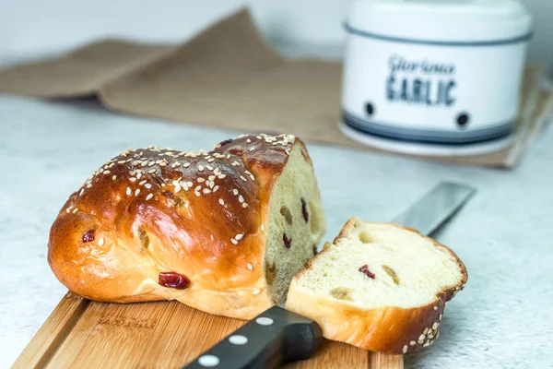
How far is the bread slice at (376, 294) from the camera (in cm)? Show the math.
Endpoints: (301, 268), (435, 339)
True size ~ 7.2 cm
Apparent size = sqrt((435 - 301)**2 + (339 - 268)**2) = 152 px
Focal length ~ 1190 px
Depth = focal length * true size / apparent size = 1190 * 7.2 / 152 = 56.4 cm
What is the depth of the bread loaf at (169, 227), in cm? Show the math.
Endpoints: (51, 227), (324, 227)
True size ~ 13.3 cm
Apparent size = 324 - 51 = 273 px
Depth = focal length * true size / apparent size = 1190 * 13.3 / 273 = 58.0 cm
